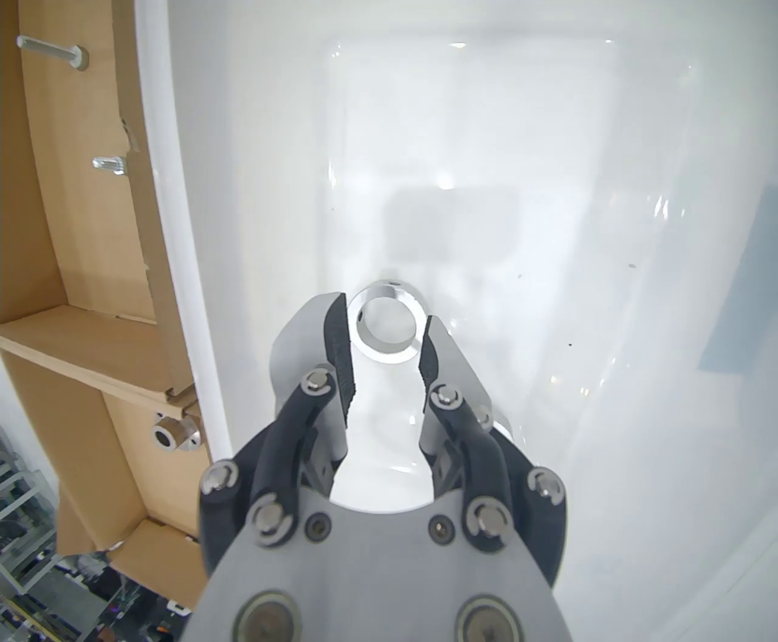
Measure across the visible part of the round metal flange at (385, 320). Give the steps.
True size ≈ 5.1 cm
Edge pixels: (376, 360), (395, 280)
Size in pixels = sqrt((395 - 376)^2 + (360 - 280)^2) = 82 px
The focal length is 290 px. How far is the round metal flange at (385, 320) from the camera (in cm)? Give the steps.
Distance = focal length * true size / size in pixels = 290 * 5.1 / 82 = 18.0 cm
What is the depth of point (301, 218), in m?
0.177
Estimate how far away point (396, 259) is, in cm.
17.1
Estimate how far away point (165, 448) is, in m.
0.265
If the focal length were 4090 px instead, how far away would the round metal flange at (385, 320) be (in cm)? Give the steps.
Distance = focal length * true size / size in pixels = 4090 * 5.1 / 82 = 254.4 cm
